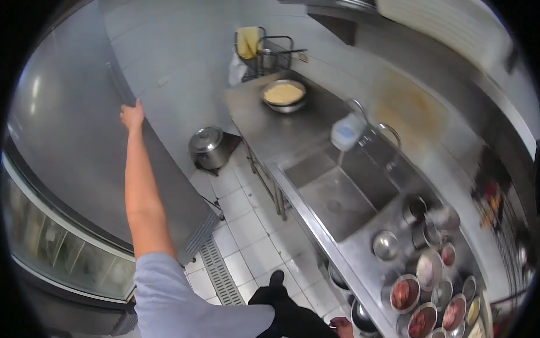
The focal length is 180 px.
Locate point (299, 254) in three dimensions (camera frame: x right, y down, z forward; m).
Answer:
(0.236, 0.687, 1.311)

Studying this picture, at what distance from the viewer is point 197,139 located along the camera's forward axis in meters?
1.729

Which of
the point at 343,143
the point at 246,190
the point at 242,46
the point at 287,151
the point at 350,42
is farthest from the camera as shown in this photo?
the point at 246,190

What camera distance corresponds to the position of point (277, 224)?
5.058 ft

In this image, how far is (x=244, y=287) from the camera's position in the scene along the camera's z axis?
3.850ft

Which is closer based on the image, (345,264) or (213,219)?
(345,264)

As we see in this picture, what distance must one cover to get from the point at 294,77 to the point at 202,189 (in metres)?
1.411

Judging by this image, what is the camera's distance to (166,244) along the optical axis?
25.3 cm

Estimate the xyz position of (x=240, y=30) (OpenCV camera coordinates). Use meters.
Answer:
(-0.242, -1.127, 1.117)

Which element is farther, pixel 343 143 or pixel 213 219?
pixel 213 219

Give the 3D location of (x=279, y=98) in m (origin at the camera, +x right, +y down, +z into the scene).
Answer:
(0.065, -0.480, 1.150)

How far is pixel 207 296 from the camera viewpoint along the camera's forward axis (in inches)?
43.34

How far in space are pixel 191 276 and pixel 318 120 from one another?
163.2 centimetres

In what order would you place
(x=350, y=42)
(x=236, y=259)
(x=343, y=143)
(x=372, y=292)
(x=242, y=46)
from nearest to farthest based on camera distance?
(x=372, y=292)
(x=350, y=42)
(x=343, y=143)
(x=242, y=46)
(x=236, y=259)

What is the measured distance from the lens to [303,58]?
1044 mm

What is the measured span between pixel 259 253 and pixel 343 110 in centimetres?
130.6

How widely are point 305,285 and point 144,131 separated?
1.444 m

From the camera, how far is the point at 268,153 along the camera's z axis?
1037 mm

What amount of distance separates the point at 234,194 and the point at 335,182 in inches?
40.75

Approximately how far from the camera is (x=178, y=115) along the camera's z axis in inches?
65.73

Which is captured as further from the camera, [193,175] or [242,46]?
[193,175]

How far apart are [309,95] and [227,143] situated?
3.446ft

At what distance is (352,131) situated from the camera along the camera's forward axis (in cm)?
88.3
